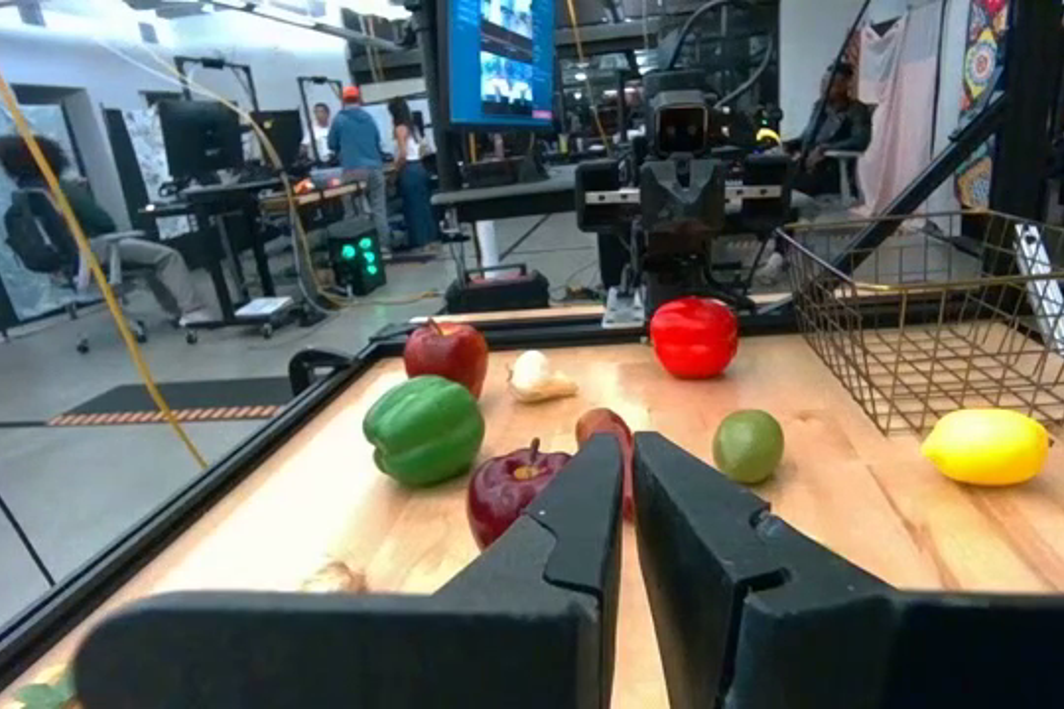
Operator: How much jaw opening does the yellow lemon require? Roughly is fine. Reply in plain English.
Robot: About 48 millimeters, judging by the image.
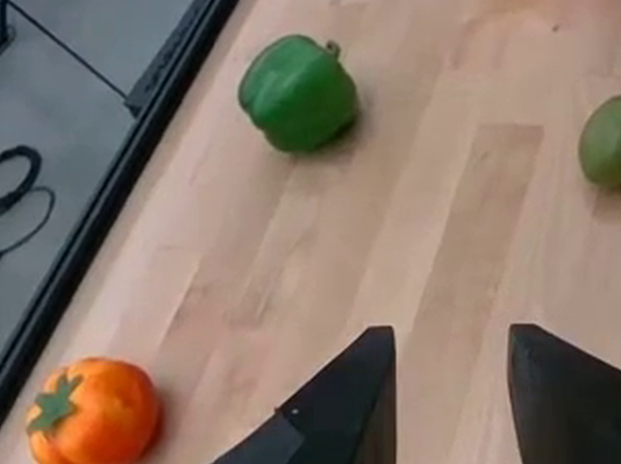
Operator: How much jaw opening does the green pepper @ <300, 87> require? Roughly is fine. Reply in plain English.
Robot: About 76 millimeters, judging by the image.
